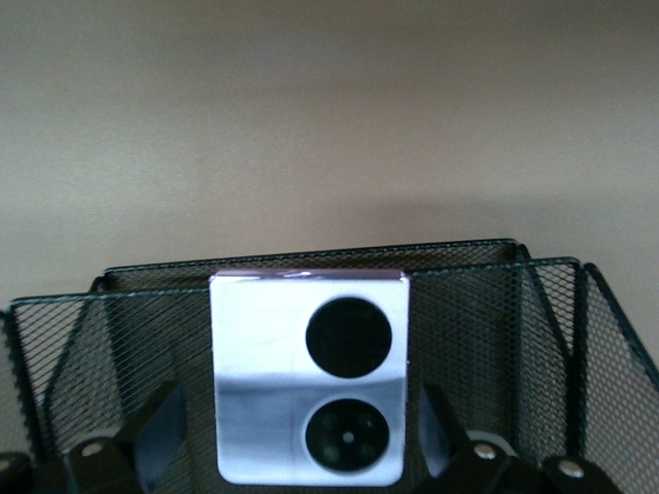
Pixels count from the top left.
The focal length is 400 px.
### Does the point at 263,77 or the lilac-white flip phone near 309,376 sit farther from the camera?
the point at 263,77

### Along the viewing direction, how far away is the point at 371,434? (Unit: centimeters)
15.0 cm

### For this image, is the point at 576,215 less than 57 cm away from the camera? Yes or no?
yes

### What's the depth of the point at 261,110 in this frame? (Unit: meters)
0.222 m

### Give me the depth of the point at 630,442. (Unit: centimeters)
14.9 cm

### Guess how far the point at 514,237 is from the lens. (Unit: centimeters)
23.2 cm

